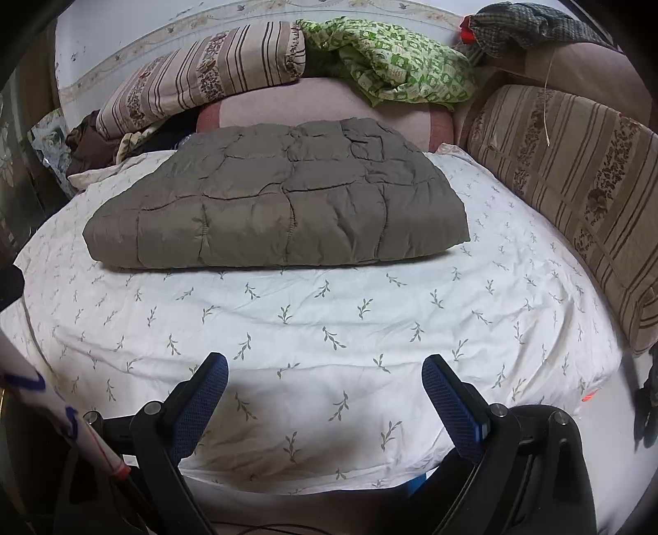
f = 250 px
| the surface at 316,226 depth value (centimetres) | 25.2 |
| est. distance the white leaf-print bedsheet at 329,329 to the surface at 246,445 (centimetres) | 12.5 |
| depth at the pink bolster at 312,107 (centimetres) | 58.5 |
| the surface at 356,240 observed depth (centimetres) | 26.0 |
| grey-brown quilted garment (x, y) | 275,205 |
